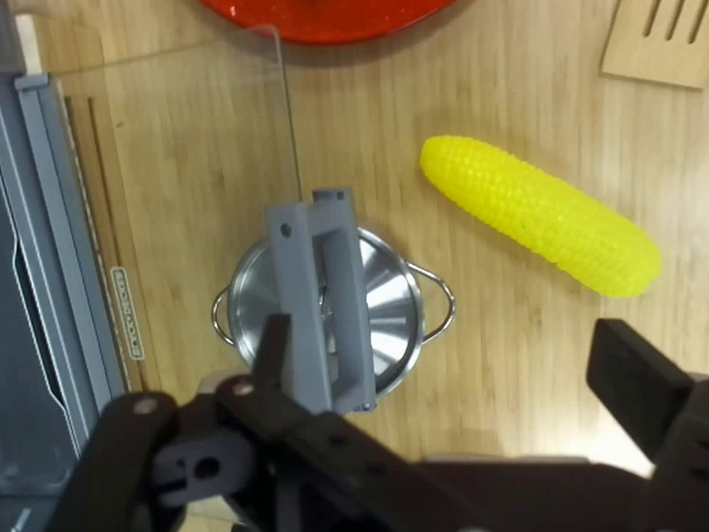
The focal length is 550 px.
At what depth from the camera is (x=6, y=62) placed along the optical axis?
11.93 inches

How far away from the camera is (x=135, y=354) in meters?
0.434

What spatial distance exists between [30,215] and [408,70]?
24.5 cm

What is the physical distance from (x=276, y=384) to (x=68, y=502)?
0.048m

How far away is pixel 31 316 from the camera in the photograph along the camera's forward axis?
13.56 inches

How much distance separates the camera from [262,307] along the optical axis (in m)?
0.339

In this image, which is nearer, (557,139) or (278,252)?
(278,252)

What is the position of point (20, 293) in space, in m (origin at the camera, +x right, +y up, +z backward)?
(-0.214, -0.018, -0.348)

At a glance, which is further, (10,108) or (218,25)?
(218,25)

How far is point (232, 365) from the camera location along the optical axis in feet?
1.393

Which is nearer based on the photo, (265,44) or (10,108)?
(10,108)

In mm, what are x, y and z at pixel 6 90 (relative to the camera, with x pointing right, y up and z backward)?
(-197, 100, -308)

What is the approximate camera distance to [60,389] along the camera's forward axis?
0.345 metres

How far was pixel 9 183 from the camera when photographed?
316 millimetres

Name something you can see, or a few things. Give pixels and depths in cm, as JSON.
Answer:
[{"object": "tag", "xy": [126, 314], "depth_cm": 42.4}]

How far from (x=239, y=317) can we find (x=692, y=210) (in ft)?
0.938

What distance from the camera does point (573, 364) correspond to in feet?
1.240

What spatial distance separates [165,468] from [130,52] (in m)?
0.353
